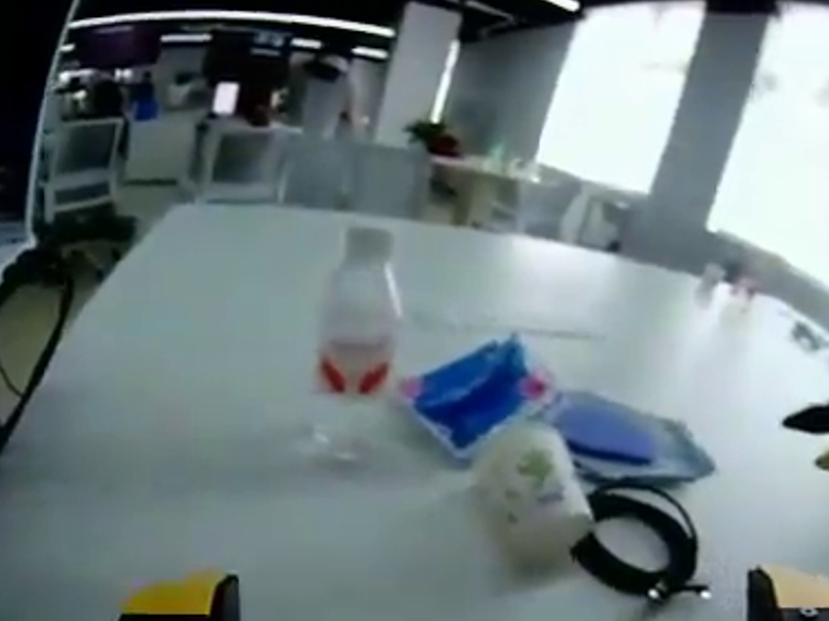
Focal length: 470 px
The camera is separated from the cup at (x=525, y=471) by 0.31 metres.
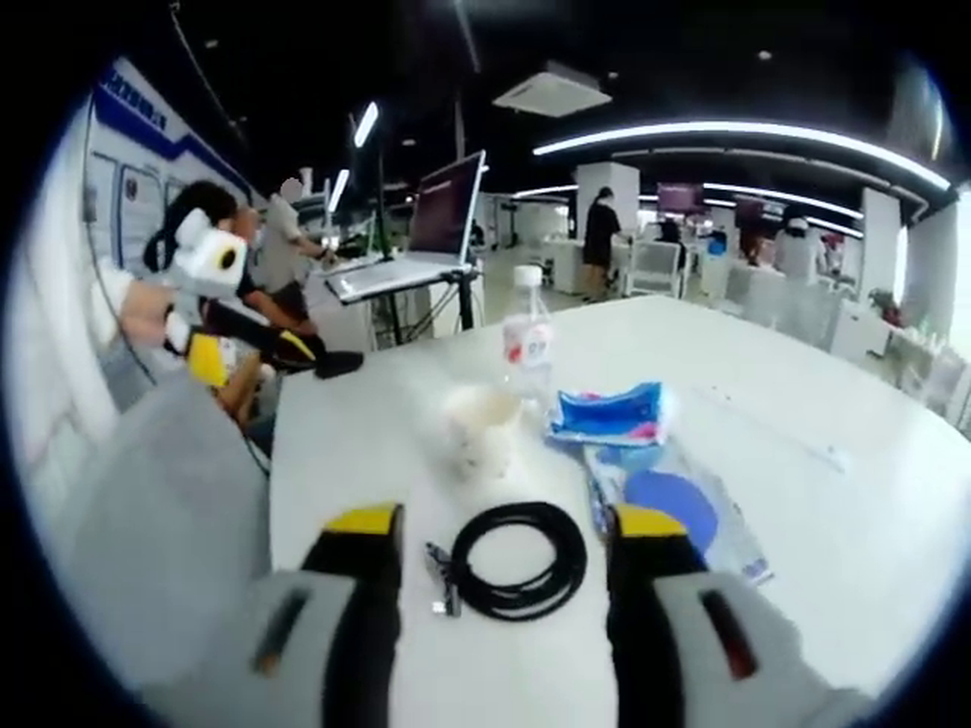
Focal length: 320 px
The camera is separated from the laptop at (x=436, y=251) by 0.68 metres.
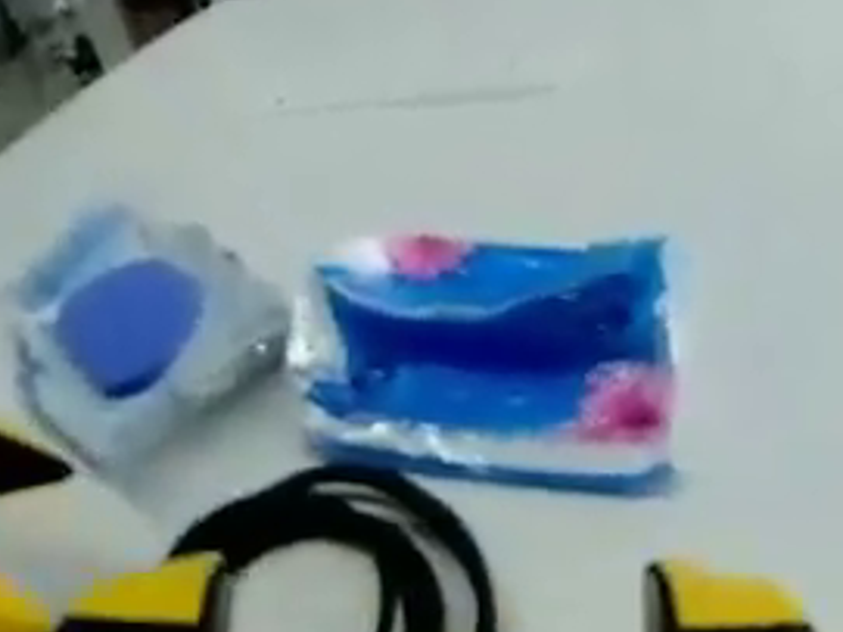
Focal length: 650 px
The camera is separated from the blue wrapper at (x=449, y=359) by 0.23 metres.
